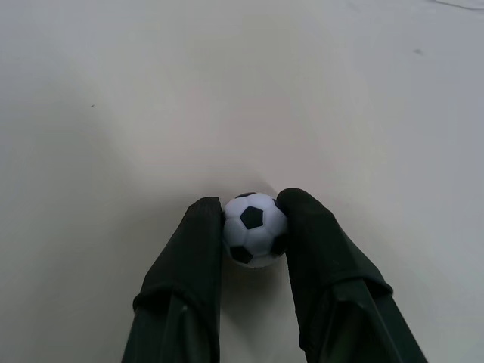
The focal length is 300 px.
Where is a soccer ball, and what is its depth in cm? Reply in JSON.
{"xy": [255, 224], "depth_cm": 8.3}
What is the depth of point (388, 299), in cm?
6.1
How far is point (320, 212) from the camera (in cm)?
7.6
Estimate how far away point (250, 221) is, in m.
0.08
